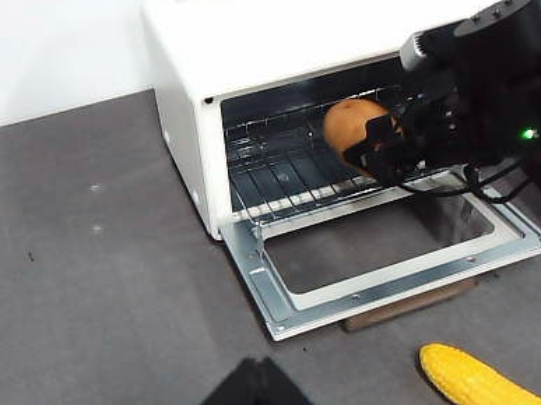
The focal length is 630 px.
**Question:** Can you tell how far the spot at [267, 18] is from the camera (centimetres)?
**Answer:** about 62.8 cm

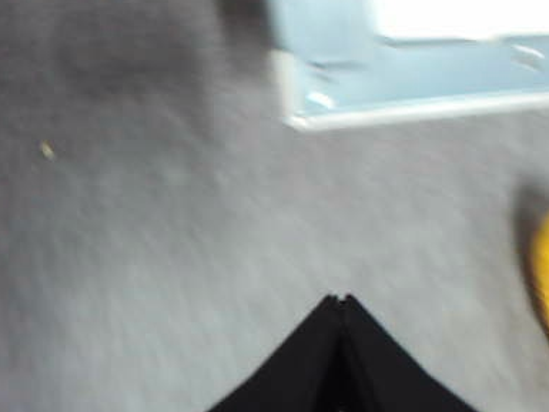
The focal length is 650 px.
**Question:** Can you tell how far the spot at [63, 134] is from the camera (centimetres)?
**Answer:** about 18.8 cm

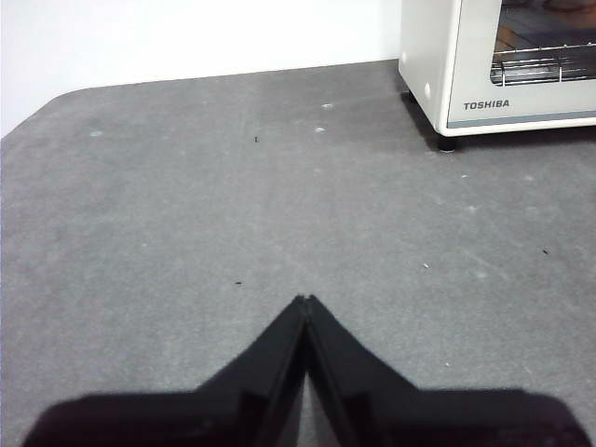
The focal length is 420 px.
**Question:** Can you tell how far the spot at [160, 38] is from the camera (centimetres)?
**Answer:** about 67.9 cm

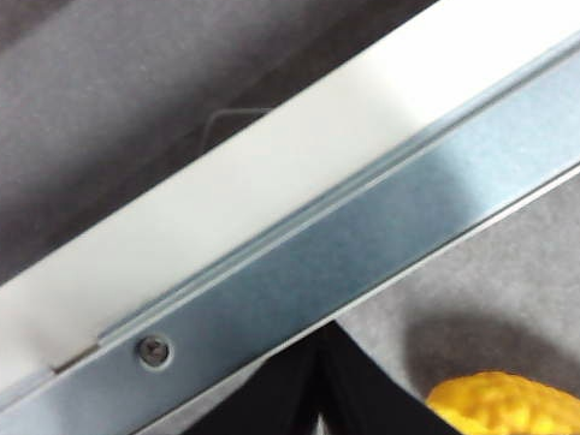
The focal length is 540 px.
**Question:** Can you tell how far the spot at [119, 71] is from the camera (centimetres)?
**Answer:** about 15.4 cm

